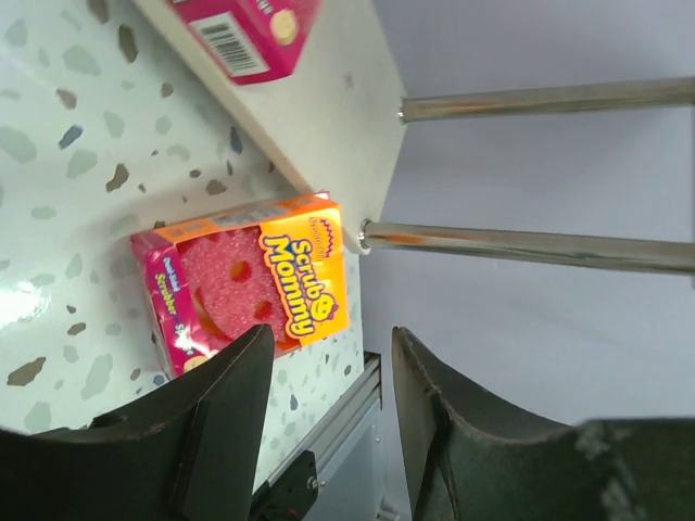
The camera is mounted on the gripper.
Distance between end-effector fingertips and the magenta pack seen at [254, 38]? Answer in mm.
155
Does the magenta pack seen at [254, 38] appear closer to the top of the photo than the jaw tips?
yes
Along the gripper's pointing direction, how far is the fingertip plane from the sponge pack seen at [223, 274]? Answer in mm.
94
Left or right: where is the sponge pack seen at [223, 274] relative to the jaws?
left
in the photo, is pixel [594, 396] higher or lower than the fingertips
lower
